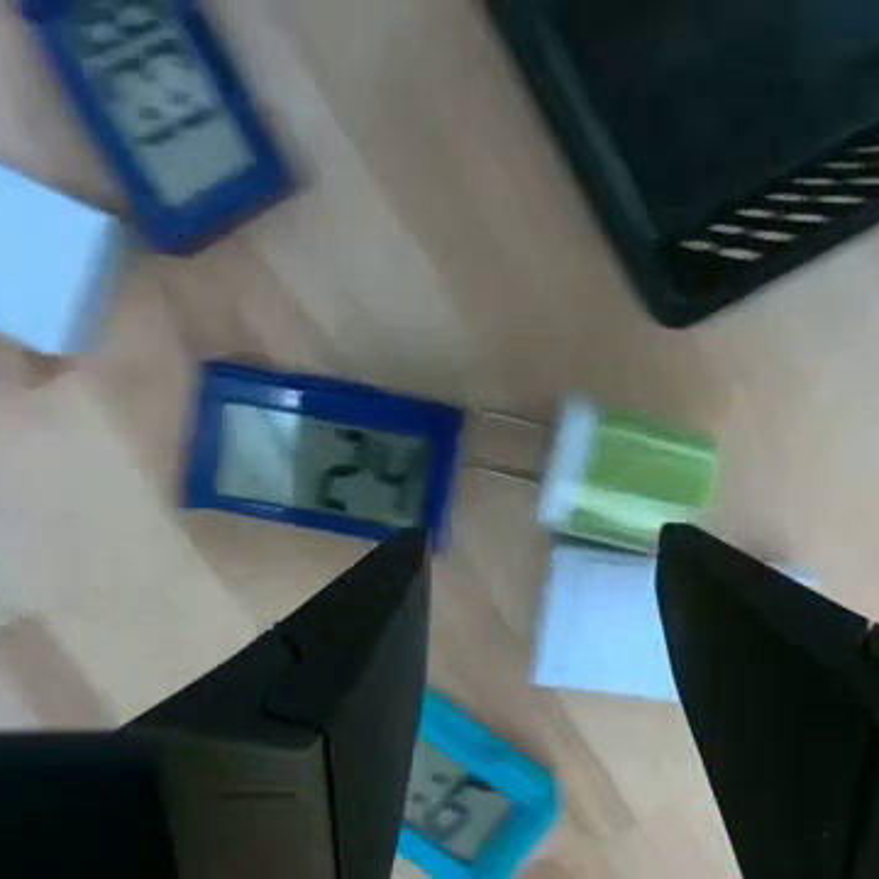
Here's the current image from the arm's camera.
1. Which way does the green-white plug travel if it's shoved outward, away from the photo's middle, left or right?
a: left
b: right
b
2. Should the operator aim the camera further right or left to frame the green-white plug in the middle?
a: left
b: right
b
